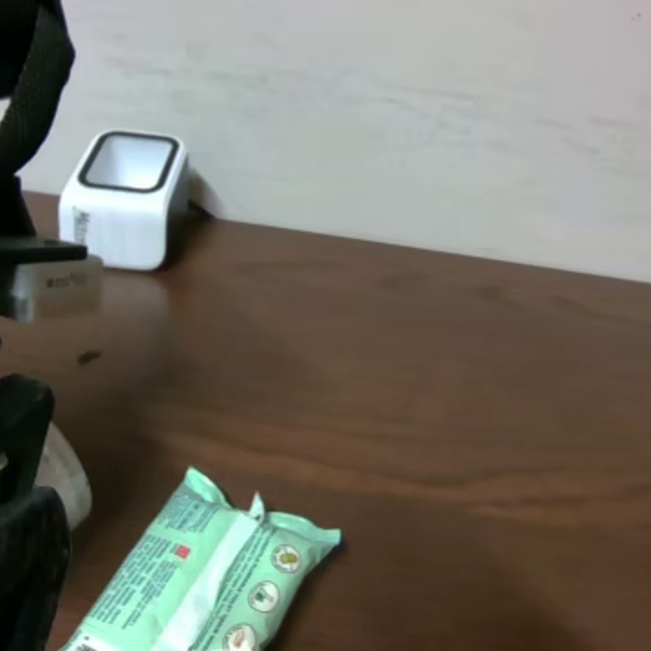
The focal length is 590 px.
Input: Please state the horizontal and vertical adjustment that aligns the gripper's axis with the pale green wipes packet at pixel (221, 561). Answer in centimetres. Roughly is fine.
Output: Left: 5 centimetres and down: 12 centimetres.
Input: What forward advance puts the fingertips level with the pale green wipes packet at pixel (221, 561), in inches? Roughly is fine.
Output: Approx. 4 inches.
